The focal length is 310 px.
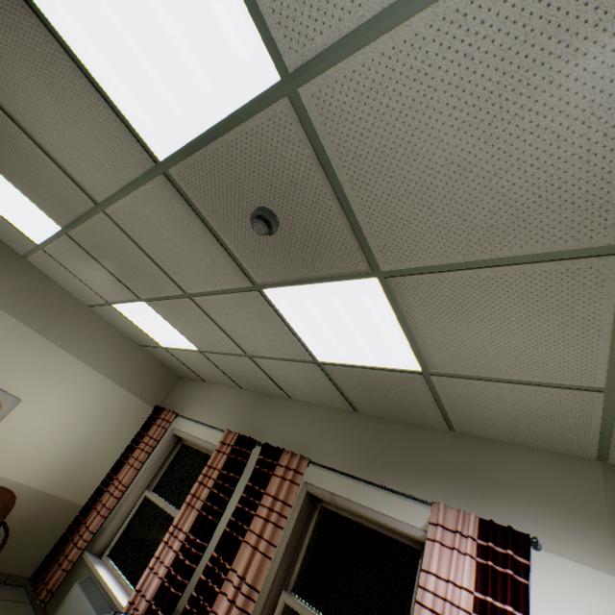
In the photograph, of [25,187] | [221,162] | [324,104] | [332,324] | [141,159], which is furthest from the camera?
[25,187]

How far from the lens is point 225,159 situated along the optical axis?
158cm

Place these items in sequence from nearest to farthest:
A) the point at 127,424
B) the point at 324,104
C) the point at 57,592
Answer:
the point at 324,104 → the point at 57,592 → the point at 127,424

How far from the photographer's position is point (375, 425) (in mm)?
3299

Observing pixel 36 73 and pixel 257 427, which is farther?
pixel 257 427

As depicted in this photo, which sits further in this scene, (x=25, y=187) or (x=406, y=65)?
(x=25, y=187)

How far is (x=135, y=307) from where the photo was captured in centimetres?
394

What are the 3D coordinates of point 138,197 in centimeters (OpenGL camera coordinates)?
(-117, 76, -213)

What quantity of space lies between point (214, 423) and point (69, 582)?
2.45 m

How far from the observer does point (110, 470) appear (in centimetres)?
468

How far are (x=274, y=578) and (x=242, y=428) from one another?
1754 millimetres

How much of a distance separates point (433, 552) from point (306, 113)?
9.39 feet

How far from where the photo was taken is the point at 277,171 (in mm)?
1504

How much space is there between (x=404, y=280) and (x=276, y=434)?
2924 mm

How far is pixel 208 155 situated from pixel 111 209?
1275 millimetres

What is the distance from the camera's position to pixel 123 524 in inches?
165

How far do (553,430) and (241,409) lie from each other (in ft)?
11.8

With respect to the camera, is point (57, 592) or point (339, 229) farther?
point (57, 592)

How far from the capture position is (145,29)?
1250mm

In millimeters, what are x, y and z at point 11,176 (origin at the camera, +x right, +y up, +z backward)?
(-2557, 1131, -2652)

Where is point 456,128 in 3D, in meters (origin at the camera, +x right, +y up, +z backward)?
(0.52, 0.62, -1.07)

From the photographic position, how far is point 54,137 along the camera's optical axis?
2.02 meters

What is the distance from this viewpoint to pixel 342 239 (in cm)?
166
